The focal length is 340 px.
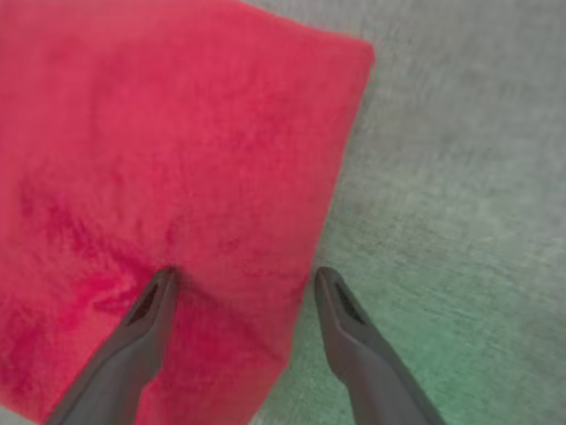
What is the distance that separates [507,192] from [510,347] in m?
0.043

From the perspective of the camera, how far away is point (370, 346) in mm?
75

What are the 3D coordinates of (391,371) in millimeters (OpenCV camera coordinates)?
(21, 32, 70)

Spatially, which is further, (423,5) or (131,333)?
(423,5)

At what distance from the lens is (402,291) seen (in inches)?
4.05

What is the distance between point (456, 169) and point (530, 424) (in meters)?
0.074

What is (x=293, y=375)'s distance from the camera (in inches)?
4.55

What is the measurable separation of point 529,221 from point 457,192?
2.0 centimetres

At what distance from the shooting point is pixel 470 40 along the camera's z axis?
0.343 ft

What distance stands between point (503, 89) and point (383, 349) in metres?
0.081

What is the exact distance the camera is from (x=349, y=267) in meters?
0.104

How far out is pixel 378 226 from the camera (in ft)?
0.340

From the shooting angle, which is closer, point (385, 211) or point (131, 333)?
point (131, 333)

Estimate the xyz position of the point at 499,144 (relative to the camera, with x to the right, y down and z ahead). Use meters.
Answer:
(0.060, -0.019, 0.102)

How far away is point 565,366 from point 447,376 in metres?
0.031

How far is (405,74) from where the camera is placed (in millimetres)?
105

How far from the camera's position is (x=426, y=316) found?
10.2cm

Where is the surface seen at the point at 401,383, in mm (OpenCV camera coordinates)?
(23, 33, 68)

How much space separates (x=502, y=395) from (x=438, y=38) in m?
0.103

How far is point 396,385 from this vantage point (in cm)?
6.8

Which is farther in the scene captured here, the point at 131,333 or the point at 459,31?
the point at 459,31
